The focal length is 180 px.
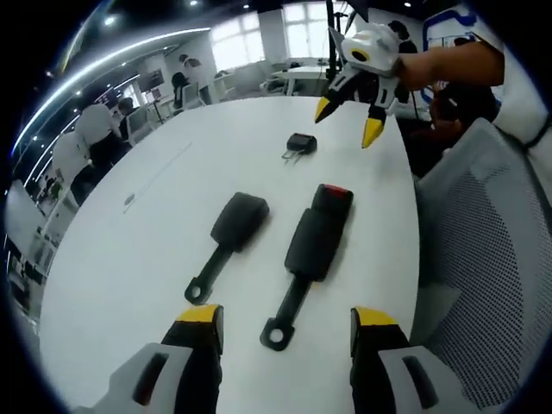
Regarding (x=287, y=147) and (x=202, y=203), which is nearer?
(x=202, y=203)

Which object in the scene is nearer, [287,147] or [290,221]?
[290,221]

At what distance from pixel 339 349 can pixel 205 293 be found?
6.25 inches

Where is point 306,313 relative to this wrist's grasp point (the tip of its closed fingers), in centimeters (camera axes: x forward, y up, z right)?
(5.5, -3.8, 2.0)

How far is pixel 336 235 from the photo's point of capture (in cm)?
20.1

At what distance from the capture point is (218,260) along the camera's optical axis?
216mm

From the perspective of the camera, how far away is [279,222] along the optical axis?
24.7 cm

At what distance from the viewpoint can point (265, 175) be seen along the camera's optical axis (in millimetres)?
315

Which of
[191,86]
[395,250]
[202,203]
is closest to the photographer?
[395,250]

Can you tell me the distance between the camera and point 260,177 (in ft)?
1.029

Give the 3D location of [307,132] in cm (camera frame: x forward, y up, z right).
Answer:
(41.3, 21.7, 5.8)

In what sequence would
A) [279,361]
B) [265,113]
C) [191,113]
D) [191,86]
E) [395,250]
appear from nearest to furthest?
1. [279,361]
2. [395,250]
3. [265,113]
4. [191,113]
5. [191,86]

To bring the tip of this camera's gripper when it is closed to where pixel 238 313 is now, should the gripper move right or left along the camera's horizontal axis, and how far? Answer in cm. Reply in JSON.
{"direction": "left", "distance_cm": 5.3}

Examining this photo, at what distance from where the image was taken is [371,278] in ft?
0.605

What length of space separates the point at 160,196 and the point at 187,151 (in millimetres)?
183

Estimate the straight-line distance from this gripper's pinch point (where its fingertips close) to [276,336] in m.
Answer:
0.072

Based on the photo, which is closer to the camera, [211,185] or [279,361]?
[279,361]

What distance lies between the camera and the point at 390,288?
17.2 centimetres

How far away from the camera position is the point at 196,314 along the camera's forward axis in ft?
0.272

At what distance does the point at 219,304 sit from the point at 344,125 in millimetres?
496

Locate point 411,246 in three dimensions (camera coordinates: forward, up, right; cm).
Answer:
(19.9, -3.5, 17.0)

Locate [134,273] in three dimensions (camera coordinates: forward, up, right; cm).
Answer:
(21.2, -8.7, -24.3)

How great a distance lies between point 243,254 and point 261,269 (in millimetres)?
32

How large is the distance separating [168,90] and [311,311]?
3.869 metres

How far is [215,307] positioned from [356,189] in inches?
10.18

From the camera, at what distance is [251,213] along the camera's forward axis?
236mm

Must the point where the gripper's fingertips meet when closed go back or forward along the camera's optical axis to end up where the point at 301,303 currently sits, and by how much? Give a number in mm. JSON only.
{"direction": "forward", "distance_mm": 62}
